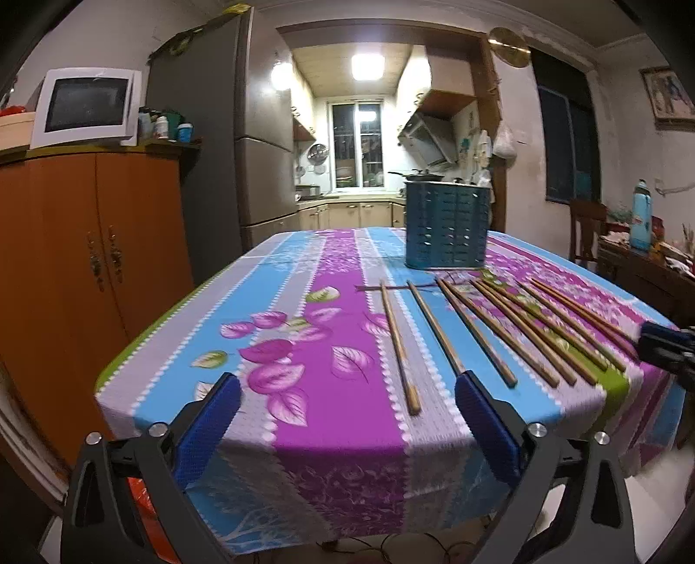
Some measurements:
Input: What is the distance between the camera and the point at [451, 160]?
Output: 211.9 centimetres.
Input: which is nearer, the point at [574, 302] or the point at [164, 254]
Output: The point at [574, 302].
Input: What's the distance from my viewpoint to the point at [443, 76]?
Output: 135.9 centimetres.
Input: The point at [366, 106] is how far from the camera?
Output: 312.5 centimetres.
